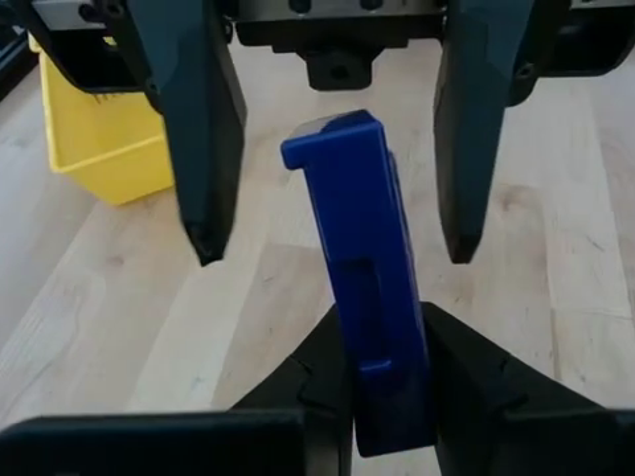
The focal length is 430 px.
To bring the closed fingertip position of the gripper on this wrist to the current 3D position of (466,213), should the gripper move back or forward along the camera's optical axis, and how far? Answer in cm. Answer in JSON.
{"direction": "back", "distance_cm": 3.0}

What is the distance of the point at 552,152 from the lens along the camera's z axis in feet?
1.043

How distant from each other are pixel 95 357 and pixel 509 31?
274mm

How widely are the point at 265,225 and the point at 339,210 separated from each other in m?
0.245

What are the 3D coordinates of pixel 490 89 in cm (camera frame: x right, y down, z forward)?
(3.5, -3.0, 8.5)

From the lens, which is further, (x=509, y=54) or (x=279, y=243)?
(x=279, y=243)

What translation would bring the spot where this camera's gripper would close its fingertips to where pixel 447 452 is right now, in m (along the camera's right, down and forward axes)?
(0.007, 0.019, -0.033)

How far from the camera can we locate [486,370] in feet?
0.220

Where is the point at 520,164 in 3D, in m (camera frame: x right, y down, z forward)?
(0.153, -0.055, 0.314)

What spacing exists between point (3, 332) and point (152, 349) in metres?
0.102

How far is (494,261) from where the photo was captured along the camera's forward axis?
0.891ft

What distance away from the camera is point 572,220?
0.928 ft

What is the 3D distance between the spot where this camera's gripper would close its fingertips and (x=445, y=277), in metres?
0.173

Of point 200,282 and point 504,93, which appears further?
point 200,282

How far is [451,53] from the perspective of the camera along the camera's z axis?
0.090 m

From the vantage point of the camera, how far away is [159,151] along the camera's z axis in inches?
11.57

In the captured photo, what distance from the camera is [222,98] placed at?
0.105 meters

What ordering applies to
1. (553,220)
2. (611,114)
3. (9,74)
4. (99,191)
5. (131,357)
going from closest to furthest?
1. (131,357)
2. (553,220)
3. (99,191)
4. (611,114)
5. (9,74)

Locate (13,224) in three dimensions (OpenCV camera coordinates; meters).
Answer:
(-0.227, -0.010, 0.331)

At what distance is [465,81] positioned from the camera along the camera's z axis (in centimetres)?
8.6

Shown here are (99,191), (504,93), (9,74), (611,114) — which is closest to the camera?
(504,93)

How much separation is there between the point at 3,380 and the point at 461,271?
11.26 inches

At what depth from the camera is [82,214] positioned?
0.330 m

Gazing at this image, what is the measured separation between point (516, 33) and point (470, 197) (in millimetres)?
39

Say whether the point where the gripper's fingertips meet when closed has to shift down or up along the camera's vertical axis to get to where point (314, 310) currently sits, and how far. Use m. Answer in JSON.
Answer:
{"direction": "down", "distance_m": 0.025}

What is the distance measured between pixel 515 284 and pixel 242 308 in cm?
17.2
